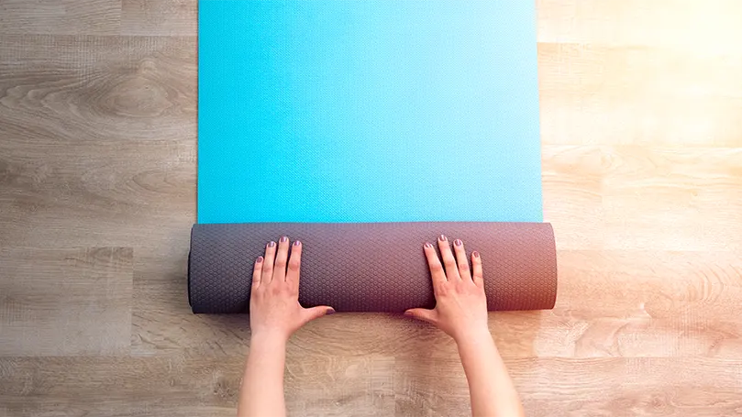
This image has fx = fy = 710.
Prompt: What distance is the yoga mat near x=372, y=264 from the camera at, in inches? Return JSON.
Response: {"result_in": 46.2}

